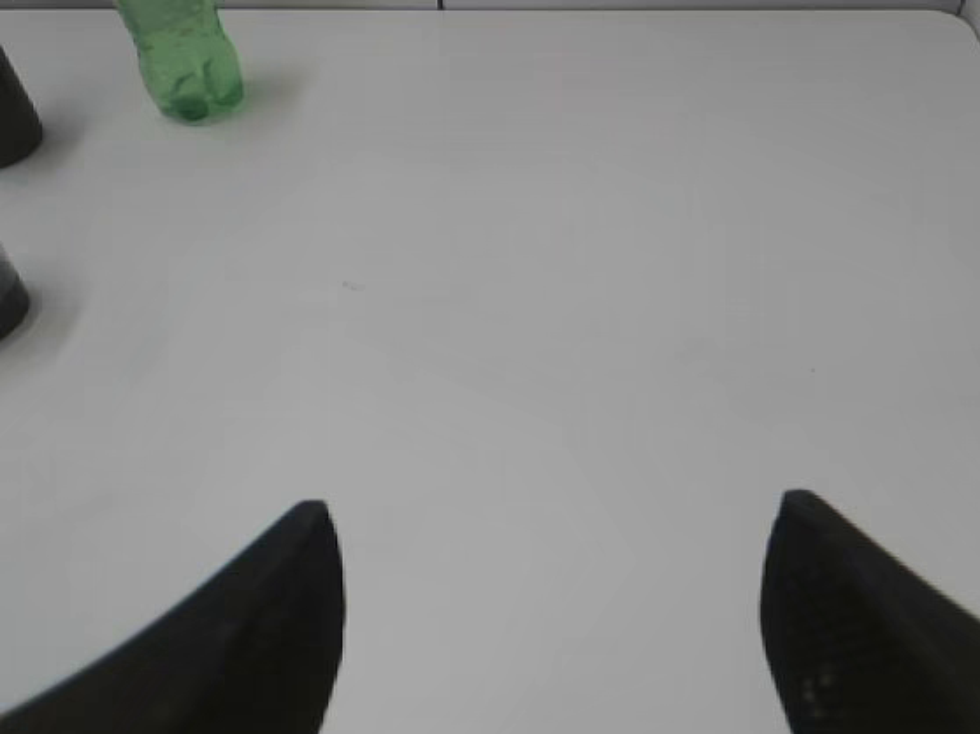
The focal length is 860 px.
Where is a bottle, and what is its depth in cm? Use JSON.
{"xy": [185, 51], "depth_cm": 51.5}
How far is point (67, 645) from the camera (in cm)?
34.8
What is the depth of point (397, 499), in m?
0.387
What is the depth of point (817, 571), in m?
0.102
